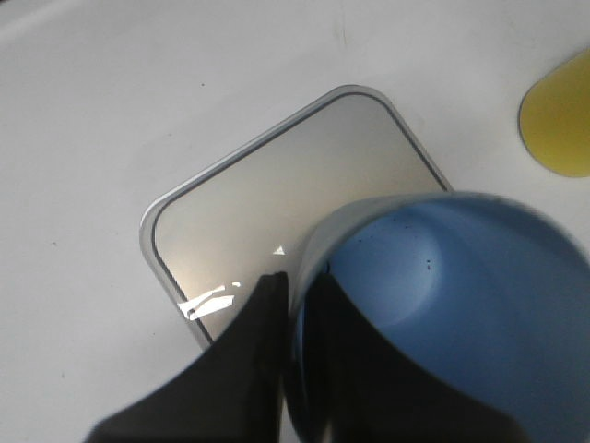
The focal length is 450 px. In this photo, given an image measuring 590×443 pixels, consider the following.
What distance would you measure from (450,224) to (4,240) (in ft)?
0.730

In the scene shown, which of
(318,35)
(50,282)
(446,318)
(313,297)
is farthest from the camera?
(318,35)

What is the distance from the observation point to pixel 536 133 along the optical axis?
0.837ft

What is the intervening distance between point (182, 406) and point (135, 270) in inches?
7.64

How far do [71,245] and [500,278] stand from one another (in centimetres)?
20.7

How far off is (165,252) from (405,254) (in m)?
0.108

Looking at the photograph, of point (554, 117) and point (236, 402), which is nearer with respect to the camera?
point (236, 402)

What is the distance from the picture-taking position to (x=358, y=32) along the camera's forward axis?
27.4cm

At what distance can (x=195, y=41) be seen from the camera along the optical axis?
26.4 cm

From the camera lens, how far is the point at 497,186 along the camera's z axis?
263 millimetres

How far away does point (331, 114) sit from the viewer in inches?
8.80

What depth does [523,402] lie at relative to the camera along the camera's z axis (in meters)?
0.142

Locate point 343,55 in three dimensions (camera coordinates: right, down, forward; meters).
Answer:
(0.028, -0.086, 0.270)

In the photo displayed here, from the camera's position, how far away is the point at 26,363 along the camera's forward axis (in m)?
0.230

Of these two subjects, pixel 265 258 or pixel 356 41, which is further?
pixel 356 41

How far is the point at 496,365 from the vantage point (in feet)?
0.509

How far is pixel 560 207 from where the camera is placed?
0.866 feet

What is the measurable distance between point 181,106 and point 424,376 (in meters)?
0.220

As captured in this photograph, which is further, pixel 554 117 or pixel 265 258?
pixel 554 117

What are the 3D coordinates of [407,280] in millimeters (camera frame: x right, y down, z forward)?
(47, 34, 193)

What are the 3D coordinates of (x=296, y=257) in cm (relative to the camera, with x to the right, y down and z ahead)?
(0.0, 2.6, 20.9)

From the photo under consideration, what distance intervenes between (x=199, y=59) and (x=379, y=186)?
5.09 inches

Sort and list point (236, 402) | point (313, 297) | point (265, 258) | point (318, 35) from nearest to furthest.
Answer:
point (236, 402) < point (313, 297) < point (265, 258) < point (318, 35)
